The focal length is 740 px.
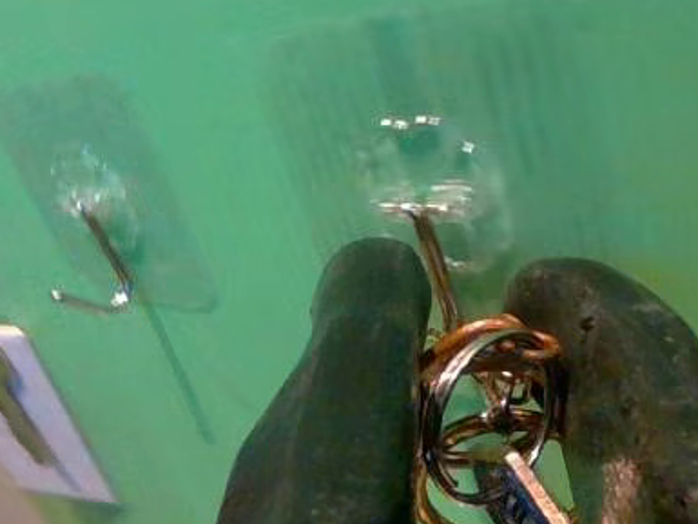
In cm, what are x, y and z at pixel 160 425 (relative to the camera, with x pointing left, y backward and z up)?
(5.4, -22.0, -4.7)

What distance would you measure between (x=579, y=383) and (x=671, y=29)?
0.142 feet

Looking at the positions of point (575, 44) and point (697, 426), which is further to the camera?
point (575, 44)

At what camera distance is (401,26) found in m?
0.101

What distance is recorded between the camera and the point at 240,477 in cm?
6.8

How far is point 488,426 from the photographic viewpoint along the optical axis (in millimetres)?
97

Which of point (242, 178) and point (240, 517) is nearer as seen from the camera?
point (240, 517)

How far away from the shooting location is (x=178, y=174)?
0.148m

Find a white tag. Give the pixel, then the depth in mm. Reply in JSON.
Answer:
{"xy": [67, 436], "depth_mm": 266}

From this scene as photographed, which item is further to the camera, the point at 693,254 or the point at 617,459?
the point at 693,254

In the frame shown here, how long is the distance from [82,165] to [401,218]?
82 millimetres

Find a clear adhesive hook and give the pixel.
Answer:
(425, 194)

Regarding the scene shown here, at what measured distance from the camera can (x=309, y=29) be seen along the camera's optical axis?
0.361ft

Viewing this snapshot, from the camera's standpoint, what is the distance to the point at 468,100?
3.99 inches

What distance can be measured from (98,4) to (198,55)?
0.023 metres

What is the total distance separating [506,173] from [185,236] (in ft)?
0.260

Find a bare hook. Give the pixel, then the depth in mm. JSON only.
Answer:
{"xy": [96, 231], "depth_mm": 176}

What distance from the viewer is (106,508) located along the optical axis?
301mm

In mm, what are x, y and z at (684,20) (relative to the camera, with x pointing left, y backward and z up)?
(-38, -80, 28)

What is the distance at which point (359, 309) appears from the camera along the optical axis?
0.286 ft
